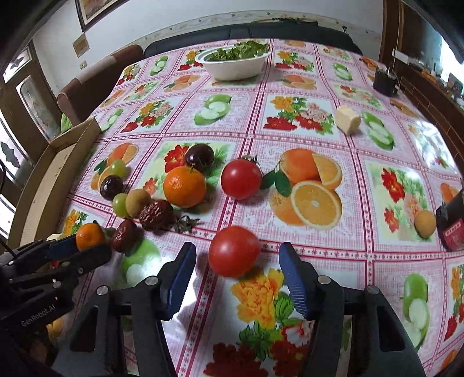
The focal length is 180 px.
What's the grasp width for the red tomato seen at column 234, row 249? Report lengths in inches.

1.2 inches

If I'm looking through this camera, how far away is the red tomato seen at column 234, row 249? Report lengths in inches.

4.1 inches

